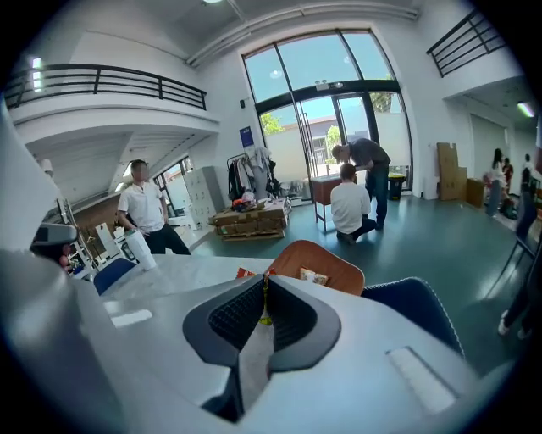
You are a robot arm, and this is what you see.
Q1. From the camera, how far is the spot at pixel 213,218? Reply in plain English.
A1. The range from the camera to the spot at pixel 213,218 is 2.116 meters.

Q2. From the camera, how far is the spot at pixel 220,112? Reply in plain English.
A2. The range from the camera to the spot at pixel 220,112 is 2.637 meters.

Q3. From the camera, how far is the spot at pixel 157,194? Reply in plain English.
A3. The range from the camera to the spot at pixel 157,194 is 1.244 meters.

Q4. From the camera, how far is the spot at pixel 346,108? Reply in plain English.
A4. The range from the camera to the spot at pixel 346,108 is 2.037 meters.

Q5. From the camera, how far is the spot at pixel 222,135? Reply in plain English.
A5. The range from the camera to the spot at pixel 222,135 is 2.872 meters.

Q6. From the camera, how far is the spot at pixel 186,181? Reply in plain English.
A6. The range from the camera to the spot at pixel 186,181 is 3.257 meters.

